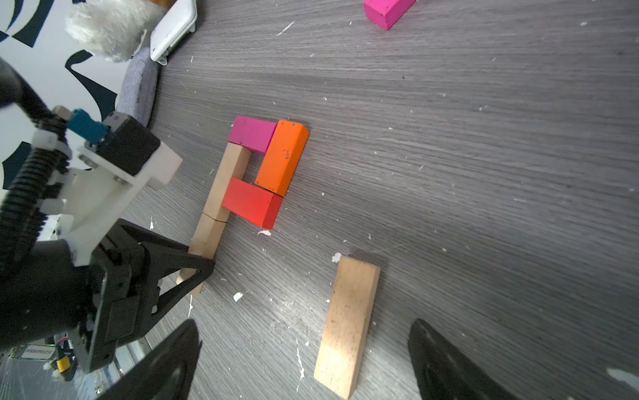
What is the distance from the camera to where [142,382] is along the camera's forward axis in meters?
0.057

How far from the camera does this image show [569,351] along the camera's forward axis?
0.333 ft

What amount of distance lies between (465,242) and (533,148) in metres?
0.060

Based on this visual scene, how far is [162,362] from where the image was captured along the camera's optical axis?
64 millimetres

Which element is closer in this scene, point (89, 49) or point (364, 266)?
point (364, 266)

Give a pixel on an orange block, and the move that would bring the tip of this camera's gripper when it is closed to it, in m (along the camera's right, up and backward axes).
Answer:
(283, 157), offset (-0.022, 0.086, -0.099)

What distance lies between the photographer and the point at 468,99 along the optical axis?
0.144 metres

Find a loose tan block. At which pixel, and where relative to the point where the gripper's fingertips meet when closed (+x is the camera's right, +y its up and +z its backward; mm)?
[349, 322], offset (25, -19, -43)

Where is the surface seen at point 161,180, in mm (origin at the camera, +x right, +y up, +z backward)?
(-106, 15, -163)

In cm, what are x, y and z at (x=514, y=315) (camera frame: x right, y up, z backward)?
(10.5, -5.4, -11.3)

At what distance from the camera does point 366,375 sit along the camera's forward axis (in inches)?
5.53

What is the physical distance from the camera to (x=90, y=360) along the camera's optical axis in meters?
0.143

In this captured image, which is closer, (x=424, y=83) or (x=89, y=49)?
(x=424, y=83)

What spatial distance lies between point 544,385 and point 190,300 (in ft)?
0.896

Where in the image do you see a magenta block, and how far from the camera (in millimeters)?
(254, 133), 220 millimeters

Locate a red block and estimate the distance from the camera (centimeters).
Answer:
[252,204], 20.2 centimeters

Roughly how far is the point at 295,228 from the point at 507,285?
13.8 centimetres

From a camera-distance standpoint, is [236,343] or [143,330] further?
[236,343]

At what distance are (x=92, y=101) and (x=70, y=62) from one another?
7.3 centimetres

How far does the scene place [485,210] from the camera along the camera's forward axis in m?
0.128

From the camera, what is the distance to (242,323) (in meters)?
0.199
